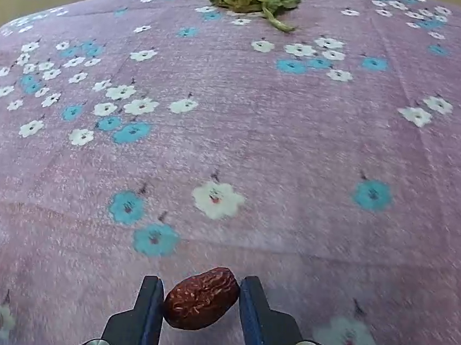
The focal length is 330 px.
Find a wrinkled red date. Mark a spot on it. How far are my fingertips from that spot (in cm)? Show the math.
Where the fingertips would meet: pixel (199, 291), depth ≈ 12.9 cm
Wrinkled red date: pixel (198, 301), depth ≈ 11.4 cm
Ahead = object depth - fingertip depth = 11.4 - 12.9 = -1.5 cm
Right of the fingertips ≈ -0.1 cm
Down from the fingertips ≈ -0.1 cm
Total distance = sqrt(ahead^2 + right^2 + down^2) = sqrt((-1.5)^2 + (-0.1)^2 + (-0.1)^2) = 1.5 cm
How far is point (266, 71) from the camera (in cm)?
25.0
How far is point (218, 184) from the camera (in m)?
0.18
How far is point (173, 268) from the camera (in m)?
0.16
